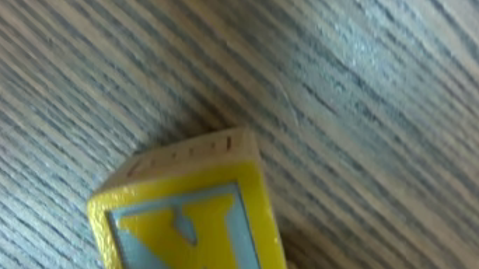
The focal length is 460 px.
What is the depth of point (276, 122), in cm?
10.0
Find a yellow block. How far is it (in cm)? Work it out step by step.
Location: (178, 209)
Opposite edges: (104, 264), (273, 221)
Apparent size = sqrt((273 - 104)^2 + (264 - 221)^2) = 174 px
Physical size ≈ 3.0 cm
Distance from the camera = focal length * physical size / apparent size = 460 * 3.0 / 174 = 7.9 cm
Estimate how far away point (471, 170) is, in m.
0.10
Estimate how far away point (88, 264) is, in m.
0.11
